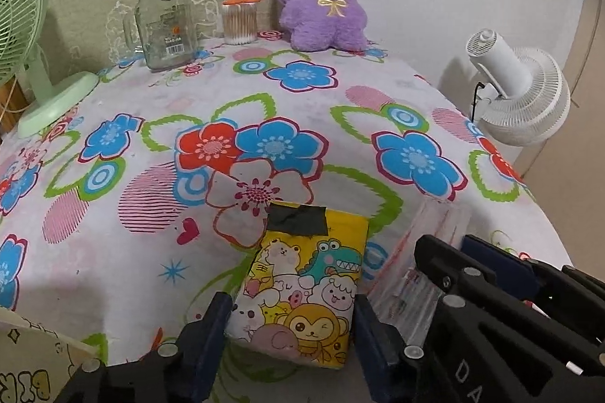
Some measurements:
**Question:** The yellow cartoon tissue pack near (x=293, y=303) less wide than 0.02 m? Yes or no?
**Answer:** no

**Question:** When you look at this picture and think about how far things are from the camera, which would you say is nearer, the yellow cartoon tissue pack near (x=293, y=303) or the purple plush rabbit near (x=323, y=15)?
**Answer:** The yellow cartoon tissue pack, by the look of it.

